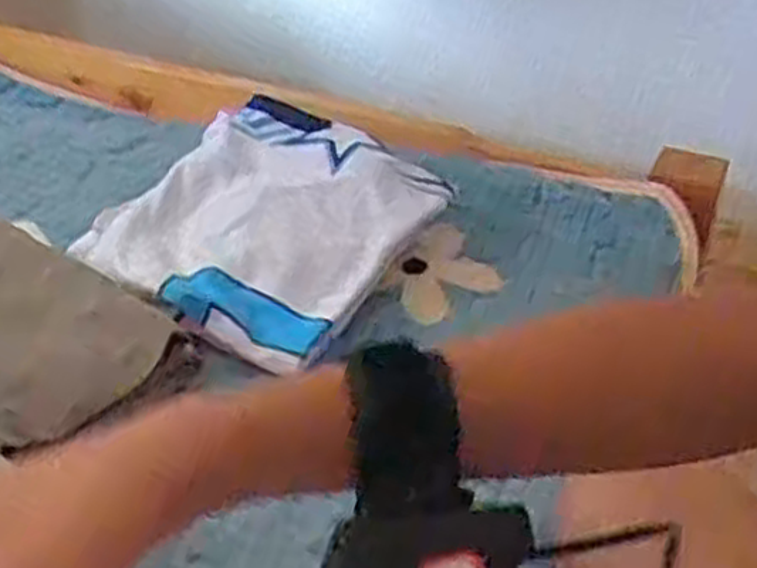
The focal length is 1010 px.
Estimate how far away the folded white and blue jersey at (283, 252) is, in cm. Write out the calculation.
Opposite edges: (101, 212), (324, 350)
Actual size ≈ 21.9 cm
Size in the image = √((324 - 101)² + (350 - 212)²) = 262 px
Distance from the camera = focal length · actual size / size in the image = 1010 · 21.9 / 262 = 84.4 cm
